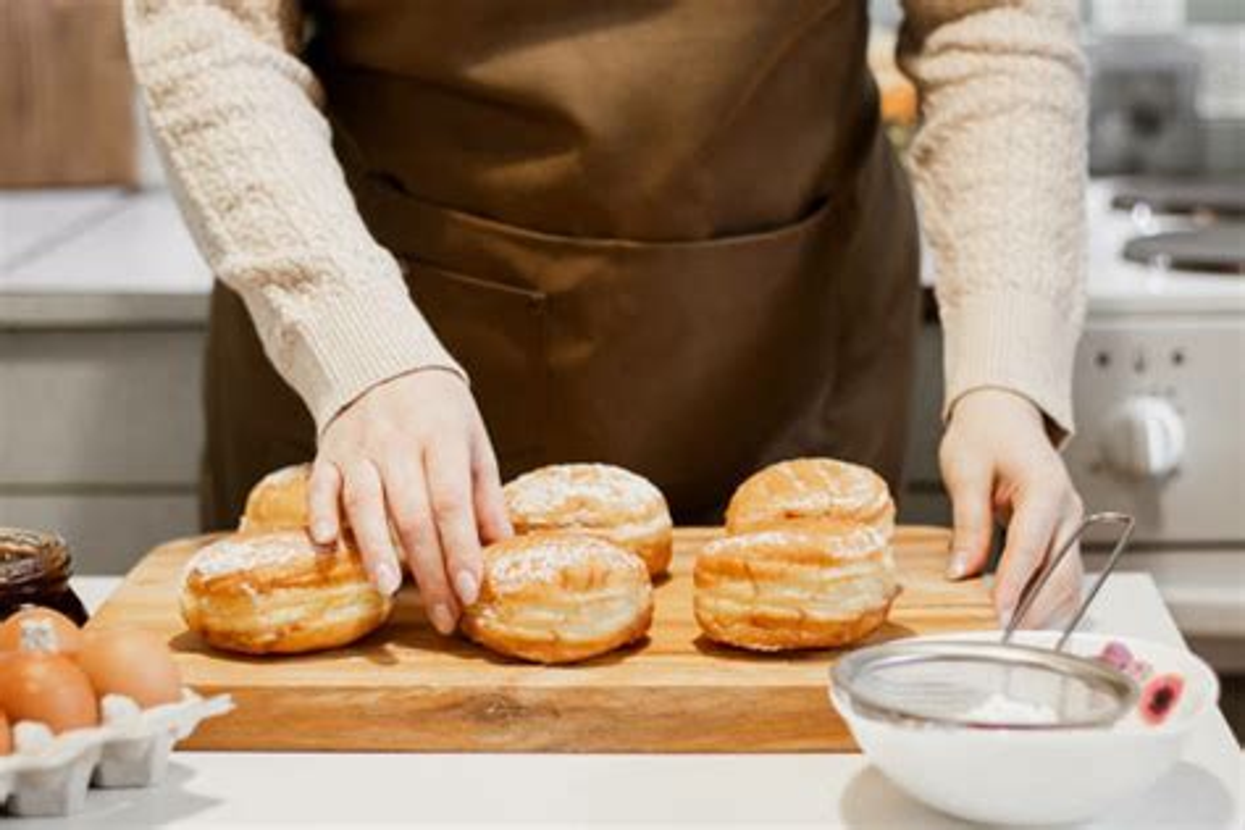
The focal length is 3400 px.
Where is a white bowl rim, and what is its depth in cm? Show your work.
Pixel: (1083, 636)
Opposite edges: (831, 686), (1217, 684)
Size in the image = sqrt((1217 - 831)^2 + (686 - 684)^2) = 386 px
True size: about 16.0 cm
Distance = focal length * true size / size in the image = 3400 * 16.0 / 386 = 140.9 cm
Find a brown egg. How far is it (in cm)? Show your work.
Pixel: (130, 665)
Opposite edges: (82, 644), (179, 689)
Size in the image = sqrt((179 - 82)^2 + (689 - 644)^2) = 107 px
True size: about 4.4 cm
Distance = focal length * true size / size in the image = 3400 * 4.4 / 107 = 139.8 cm
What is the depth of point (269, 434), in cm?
200.8
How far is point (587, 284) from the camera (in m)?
1.867
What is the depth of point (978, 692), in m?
1.409
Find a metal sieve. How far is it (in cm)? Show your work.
Pixel: (994, 671)
Opposite edges: (849, 699), (1120, 671)
Size in the image = sqrt((1120 - 849)^2 + (699 - 671)^2) = 272 px
True size: about 11.2 cm
Distance = focal length * true size / size in the image = 3400 * 11.2 / 272 = 140.0 cm
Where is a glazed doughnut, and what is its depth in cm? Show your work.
Pixel: (279, 594)
Opposite edges: (182, 589), (390, 602)
Size in the image = sqrt((390 - 182)^2 + (602 - 589)^2) = 208 px
True size: about 9.3 cm
Distance = focal length * true size / size in the image = 3400 * 9.3 / 208 = 152.0 cm
